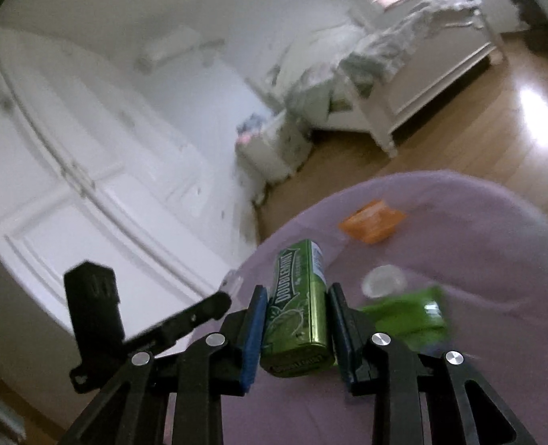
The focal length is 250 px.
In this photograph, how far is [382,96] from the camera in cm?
127.7

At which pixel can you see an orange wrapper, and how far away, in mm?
[373, 223], 281 mm

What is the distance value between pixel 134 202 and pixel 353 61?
1.398 meters

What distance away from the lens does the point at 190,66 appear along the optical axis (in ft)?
8.146

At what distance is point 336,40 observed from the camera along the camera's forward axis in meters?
2.675

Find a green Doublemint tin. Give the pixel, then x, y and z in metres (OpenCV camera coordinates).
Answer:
(298, 307), at (0.011, 0.038, 0.106)

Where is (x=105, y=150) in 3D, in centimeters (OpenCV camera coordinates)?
(-75.2, -32.4, 88.1)

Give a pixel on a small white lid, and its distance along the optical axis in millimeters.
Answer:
(385, 281), 225 millimeters

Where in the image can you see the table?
[493,367]

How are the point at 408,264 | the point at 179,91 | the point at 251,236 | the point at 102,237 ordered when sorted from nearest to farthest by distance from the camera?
the point at 408,264 → the point at 102,237 → the point at 251,236 → the point at 179,91

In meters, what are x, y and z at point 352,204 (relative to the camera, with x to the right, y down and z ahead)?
(0.118, -0.029, 0.360)

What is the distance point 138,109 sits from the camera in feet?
5.312

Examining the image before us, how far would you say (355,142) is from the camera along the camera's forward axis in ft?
6.666

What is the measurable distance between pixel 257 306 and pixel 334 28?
389.0 cm

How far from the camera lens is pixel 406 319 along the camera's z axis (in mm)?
173

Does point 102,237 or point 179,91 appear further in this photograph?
point 179,91

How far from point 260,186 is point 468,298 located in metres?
2.715

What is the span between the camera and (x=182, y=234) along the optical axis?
3.304 feet

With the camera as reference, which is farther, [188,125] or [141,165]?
[188,125]

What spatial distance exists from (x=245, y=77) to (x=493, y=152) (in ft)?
9.780

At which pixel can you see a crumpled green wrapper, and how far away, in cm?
(409, 319), 17.1 cm

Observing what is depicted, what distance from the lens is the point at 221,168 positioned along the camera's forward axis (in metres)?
2.547
